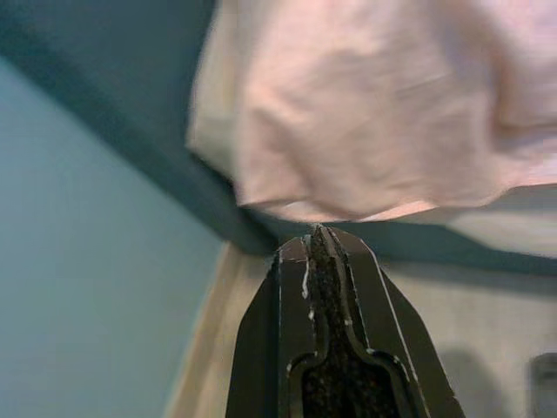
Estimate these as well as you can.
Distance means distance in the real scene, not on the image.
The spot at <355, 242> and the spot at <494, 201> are 29.4 cm apart.
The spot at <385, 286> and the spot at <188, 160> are 45.2 cm apart.
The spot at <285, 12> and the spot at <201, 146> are 25.6 cm apart.
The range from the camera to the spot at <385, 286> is 7.2 cm.
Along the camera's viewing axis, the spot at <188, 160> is 49.0 cm out.
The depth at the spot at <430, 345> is 6.3 cm.
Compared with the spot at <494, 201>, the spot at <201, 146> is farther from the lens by 13.2 cm.
